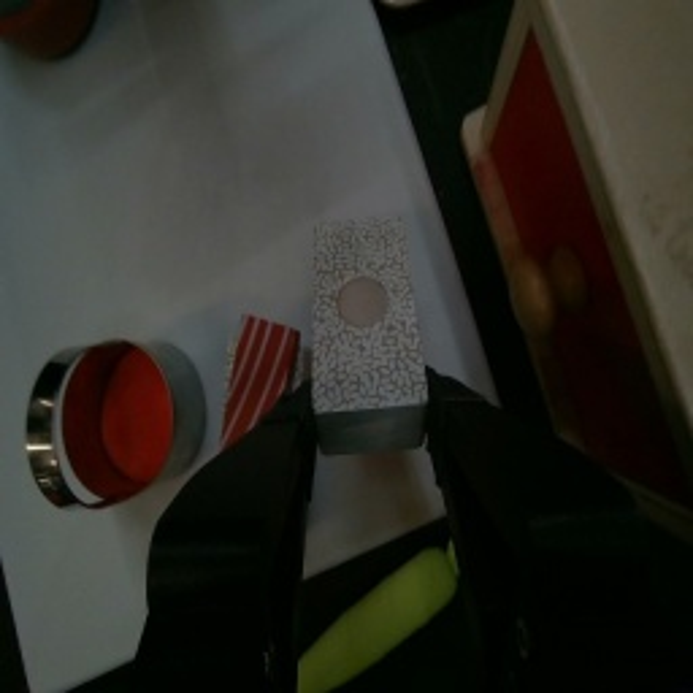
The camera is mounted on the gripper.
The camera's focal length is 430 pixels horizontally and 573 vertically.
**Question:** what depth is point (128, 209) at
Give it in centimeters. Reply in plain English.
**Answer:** Point (128, 209) sits 24.4 centimeters from the camera.

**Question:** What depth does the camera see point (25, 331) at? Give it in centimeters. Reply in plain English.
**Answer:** In camera coordinates, point (25, 331) has a depth of 24.7 centimeters.

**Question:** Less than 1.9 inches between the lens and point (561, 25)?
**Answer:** No.

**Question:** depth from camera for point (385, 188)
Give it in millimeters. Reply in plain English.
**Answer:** From where the picture was taken, point (385, 188) is about 224 millimeters away.

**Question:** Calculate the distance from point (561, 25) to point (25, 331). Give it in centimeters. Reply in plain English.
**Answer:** The Euclidean distance from point (561, 25) to point (25, 331) measures 28.8 centimeters.

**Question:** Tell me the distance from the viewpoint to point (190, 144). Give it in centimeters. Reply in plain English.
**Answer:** The camera is separated from point (190, 144) by 24.2 centimeters.

